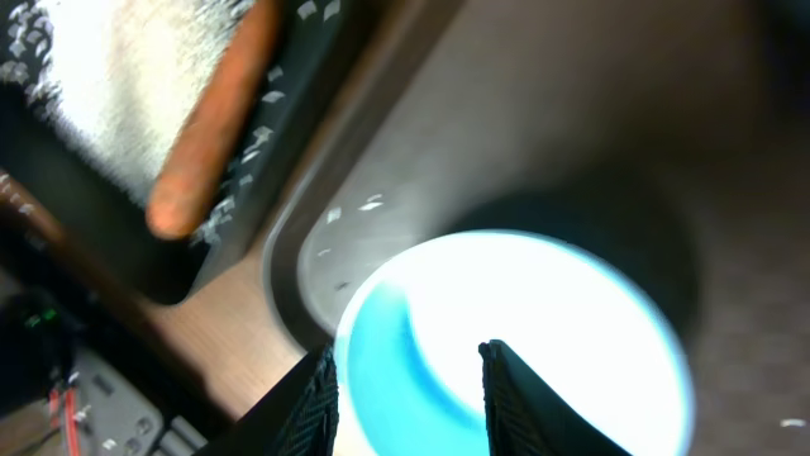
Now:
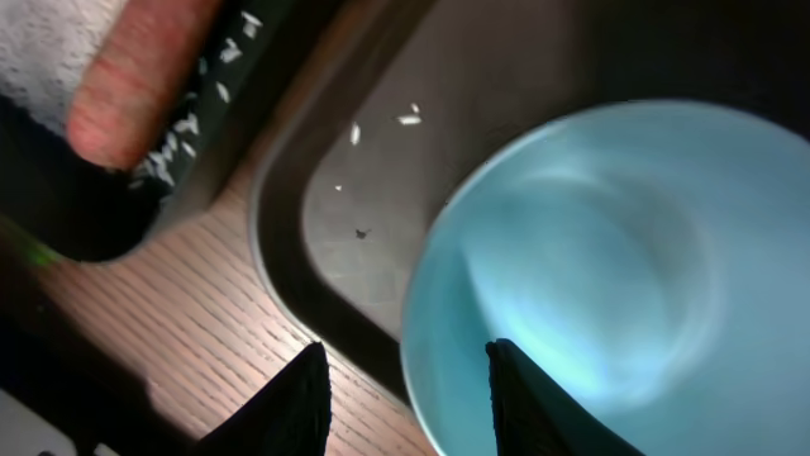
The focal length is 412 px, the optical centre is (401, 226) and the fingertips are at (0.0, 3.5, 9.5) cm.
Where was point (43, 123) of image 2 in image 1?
[136, 203]
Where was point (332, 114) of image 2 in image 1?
[316, 199]
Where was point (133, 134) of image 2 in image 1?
[188, 216]
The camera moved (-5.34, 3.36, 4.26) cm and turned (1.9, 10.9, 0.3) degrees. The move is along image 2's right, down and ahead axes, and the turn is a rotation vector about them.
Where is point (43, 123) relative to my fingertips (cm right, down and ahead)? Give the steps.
Match in image 1: (136, 203)
Lens distortion: small
Without the rotation = (136, 203) rotated by (-1.9, -10.9, -0.3) degrees = (8, 216)
Parallax in y = 216 - 123 = 93 px
Pixels from centre = 216 - 226 = -10 px
Depth = (focal length × move down - pixels from centre × move ahead) / parallax = (412 × 3.36 - (-10) × 4.26) / 93 = (1384.32 - (-42.6)) / 93 = 1426.92 / 93 = 15.3 cm
Right of the camera ≈ -13.5 cm
Down from the camera ≈ -3.9 cm
Offset = (right, down, depth) - fingertips = (-13.5, -3.9, 15.3) - (0.0, 3.5, 9.5) = (-13.5, -7.4, 5.8) cm
Between the fingers? no
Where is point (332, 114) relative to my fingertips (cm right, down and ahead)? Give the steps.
Match in image 1: (316, 199)
Lens distortion: small
Without the rotation = (316, 199) rotated by (-1.9, -10.9, -0.3) degrees = (230, 212)
Parallax in x = 230 - 332 = -102 px
Pixels from centre = 230 - 401 = -171 px
Depth = (focal length × move right - pixels from centre × move ahead) / parallax = (412 × (-5.34) - (-171) × 4.26) / (-102) = (-2200.08 - (-728.46)) / (-102) = -1471.62 / (-102) = 14.4 cm
Right of the camera = (x - centre x) × depth / focal length = (332 - 401) × 14.4 / 412 = -2.4 cm
Down from the camera = (y - centre y) × depth / focal length = (114 - 226) × 14.4 / 412 = -3.9 cm
Offset = (right, down, depth) - fingertips = (-2.4, -3.9, 14.4) - (0.0, 3.5, 9.5) = (-2.4, -7.4, 4.9) cm
Between the fingers? no
